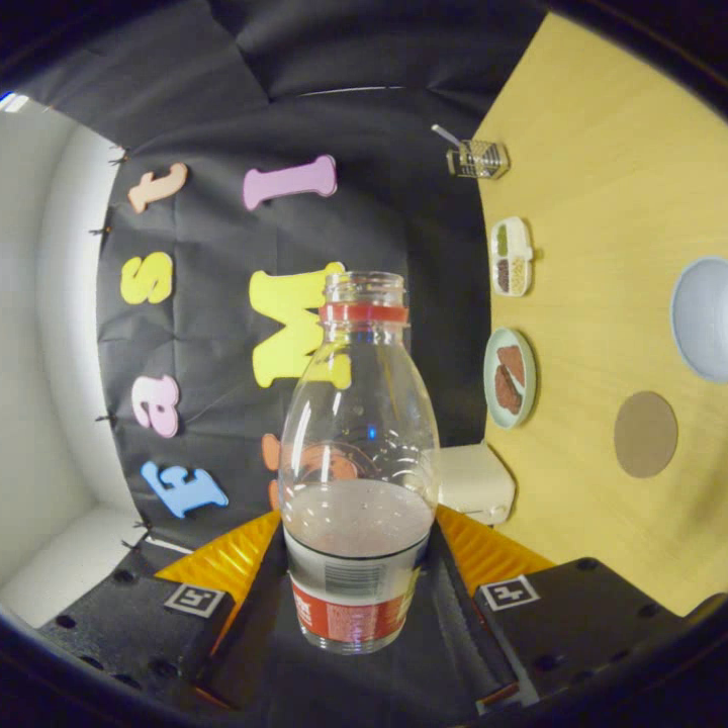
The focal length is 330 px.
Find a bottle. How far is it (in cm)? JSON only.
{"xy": [362, 443], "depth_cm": 10.0}
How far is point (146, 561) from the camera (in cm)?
95.5
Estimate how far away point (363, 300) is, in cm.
10.5
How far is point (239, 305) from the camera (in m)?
0.921
